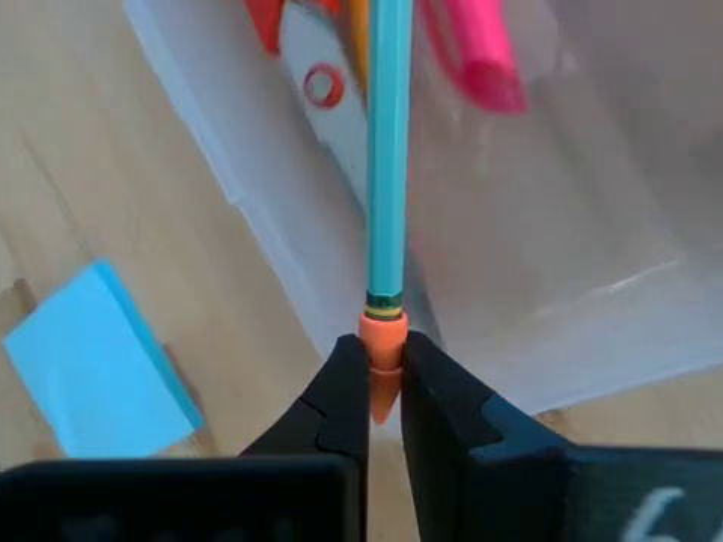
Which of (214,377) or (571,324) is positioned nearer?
(571,324)

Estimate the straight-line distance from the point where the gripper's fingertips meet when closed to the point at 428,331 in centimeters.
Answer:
3.8

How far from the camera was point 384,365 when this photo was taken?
0.304 feet

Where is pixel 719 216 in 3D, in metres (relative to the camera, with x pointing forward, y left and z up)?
(0.115, -0.082, 0.013)

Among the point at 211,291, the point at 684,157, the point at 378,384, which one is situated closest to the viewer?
the point at 378,384

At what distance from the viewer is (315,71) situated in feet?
0.444

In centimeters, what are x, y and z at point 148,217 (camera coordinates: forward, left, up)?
(16.7, 7.5, 1.9)

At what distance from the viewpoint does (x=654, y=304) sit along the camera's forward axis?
0.409 ft

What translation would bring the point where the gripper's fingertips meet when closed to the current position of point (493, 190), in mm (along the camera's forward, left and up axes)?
(20, -29, 40)

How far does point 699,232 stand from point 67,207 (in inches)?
7.90

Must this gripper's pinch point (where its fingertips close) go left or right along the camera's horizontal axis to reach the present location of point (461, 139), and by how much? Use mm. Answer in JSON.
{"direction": "right", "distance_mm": 21}

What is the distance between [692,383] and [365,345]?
8.9 centimetres

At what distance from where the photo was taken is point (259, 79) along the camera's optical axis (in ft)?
0.462

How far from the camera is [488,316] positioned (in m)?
0.138

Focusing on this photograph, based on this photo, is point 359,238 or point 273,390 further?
point 273,390

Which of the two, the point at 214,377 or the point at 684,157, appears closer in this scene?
the point at 684,157

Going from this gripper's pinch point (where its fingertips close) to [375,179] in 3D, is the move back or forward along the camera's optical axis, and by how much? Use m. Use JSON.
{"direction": "back", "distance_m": 0.021}

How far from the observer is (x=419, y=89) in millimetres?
128

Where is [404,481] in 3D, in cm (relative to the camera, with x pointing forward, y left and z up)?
(16.2, -1.4, -7.0)

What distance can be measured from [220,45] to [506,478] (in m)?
0.140

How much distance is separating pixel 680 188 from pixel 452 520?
9.8cm

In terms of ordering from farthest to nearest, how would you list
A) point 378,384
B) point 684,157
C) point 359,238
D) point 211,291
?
point 211,291
point 359,238
point 684,157
point 378,384

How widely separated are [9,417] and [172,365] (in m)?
0.113

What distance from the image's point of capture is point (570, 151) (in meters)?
0.121

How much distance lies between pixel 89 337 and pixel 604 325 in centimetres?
18.2

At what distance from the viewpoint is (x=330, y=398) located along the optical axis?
0.242ft

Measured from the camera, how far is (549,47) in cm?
11.7
